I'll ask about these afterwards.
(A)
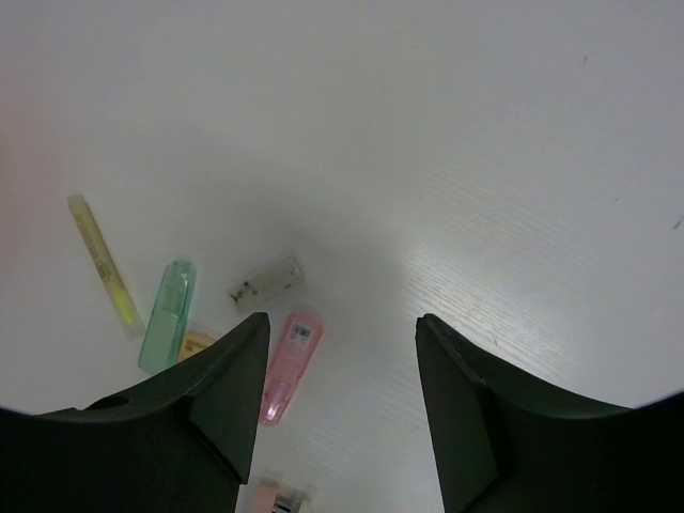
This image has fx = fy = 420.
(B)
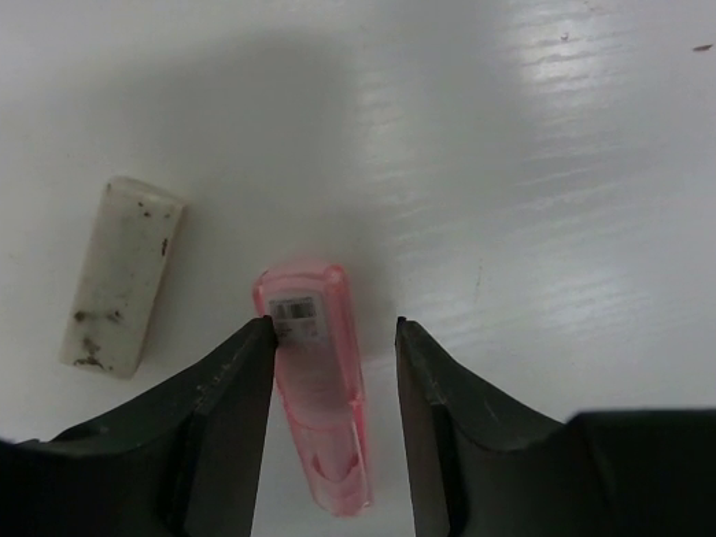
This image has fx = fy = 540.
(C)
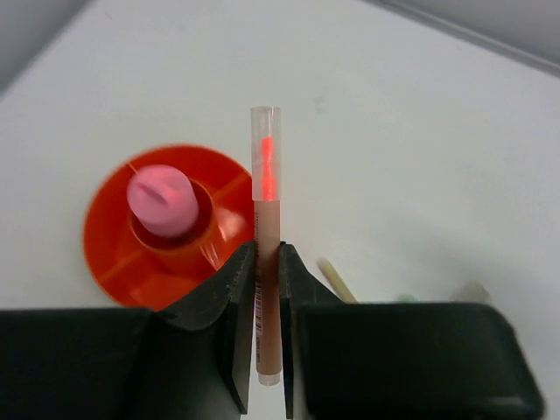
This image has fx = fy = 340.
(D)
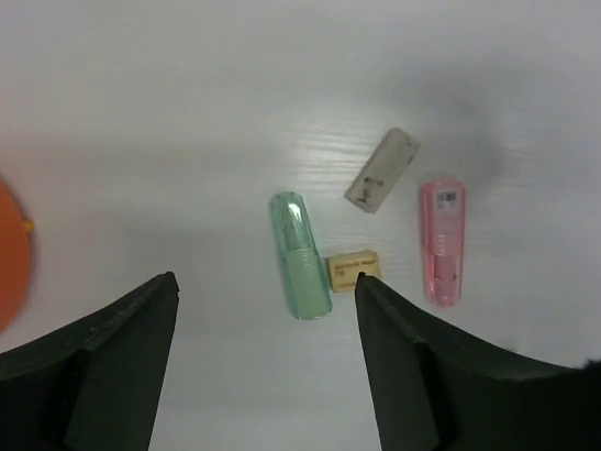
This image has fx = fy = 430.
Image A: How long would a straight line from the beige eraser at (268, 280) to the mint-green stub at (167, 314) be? roughly 80 millimeters
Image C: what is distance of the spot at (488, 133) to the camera roughly 477 millimeters
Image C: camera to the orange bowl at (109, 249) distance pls roughly 298 millimeters
